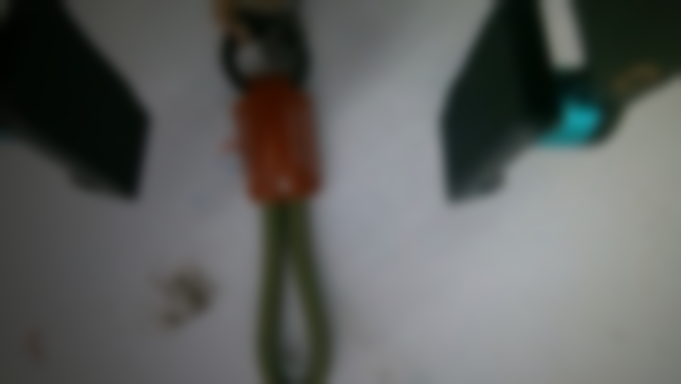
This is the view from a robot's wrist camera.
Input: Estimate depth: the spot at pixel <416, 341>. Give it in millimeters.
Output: approximately 140 millimeters
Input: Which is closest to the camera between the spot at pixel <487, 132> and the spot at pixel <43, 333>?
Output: the spot at pixel <487, 132>
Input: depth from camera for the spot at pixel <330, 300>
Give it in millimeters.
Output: approximately 138 millimeters
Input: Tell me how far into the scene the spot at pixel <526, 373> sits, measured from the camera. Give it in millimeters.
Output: approximately 142 millimeters
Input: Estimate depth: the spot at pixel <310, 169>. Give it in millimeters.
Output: approximately 127 millimeters
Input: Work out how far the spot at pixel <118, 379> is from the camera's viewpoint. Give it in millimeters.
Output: approximately 137 millimeters
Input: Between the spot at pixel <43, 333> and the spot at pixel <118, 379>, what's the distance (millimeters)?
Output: approximately 31 millimeters
